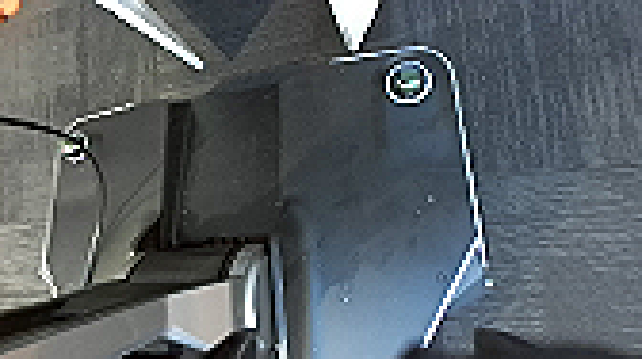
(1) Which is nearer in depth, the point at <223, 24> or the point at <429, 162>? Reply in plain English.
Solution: The point at <429, 162>, it seems.
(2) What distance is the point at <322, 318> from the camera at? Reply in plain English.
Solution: I'd estimate 39.8 cm.
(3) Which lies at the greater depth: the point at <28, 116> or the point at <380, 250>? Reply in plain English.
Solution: Probably the point at <28, 116>.
